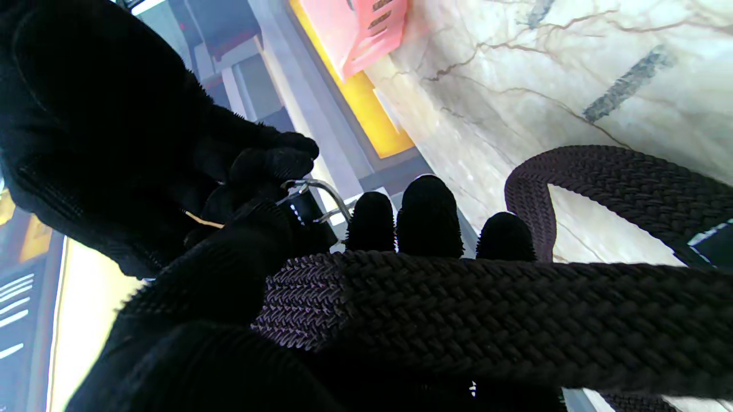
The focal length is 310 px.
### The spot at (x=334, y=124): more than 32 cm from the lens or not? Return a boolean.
True

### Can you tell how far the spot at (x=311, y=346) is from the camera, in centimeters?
9.9 cm

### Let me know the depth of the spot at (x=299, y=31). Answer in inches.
29.1 in

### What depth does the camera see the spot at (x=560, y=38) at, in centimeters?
14.8 cm

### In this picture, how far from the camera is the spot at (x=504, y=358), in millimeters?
84 mm

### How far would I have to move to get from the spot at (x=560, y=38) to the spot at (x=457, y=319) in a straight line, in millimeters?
145 mm

